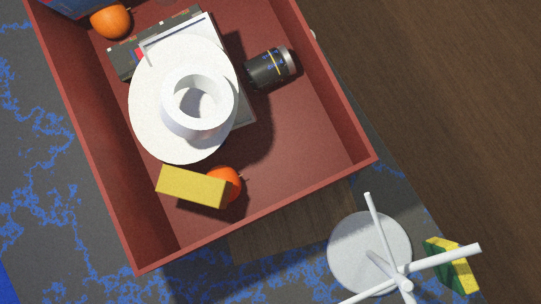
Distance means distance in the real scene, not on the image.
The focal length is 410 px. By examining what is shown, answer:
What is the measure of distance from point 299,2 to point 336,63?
0.324 metres

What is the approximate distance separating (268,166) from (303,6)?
47.39 inches

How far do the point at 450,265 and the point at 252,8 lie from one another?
62.6cm

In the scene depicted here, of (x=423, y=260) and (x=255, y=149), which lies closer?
(x=423, y=260)

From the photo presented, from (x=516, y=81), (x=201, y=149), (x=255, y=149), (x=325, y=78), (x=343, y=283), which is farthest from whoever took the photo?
(x=516, y=81)

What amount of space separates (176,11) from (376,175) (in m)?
0.548

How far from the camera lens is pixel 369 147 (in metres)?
0.606

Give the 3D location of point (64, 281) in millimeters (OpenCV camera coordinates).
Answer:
(-424, 268, 852)

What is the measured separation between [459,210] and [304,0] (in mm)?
1103

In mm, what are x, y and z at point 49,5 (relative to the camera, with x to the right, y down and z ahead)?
(-375, -250, 703)

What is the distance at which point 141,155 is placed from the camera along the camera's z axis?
865mm

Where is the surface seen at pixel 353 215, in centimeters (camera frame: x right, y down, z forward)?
(16.0, 12.1, 79.7)

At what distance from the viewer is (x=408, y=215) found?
0.801 m

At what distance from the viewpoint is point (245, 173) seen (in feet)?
2.754

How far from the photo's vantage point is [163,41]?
0.748 meters

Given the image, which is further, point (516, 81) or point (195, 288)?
point (516, 81)

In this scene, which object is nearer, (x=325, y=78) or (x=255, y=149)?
(x=325, y=78)

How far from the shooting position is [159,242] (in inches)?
29.31

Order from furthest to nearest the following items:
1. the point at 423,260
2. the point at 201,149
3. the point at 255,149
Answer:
the point at 255,149
the point at 201,149
the point at 423,260

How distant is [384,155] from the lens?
82.0 cm

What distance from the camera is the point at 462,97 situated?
1709mm

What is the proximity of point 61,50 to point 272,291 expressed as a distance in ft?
1.938

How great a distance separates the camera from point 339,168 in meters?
0.822
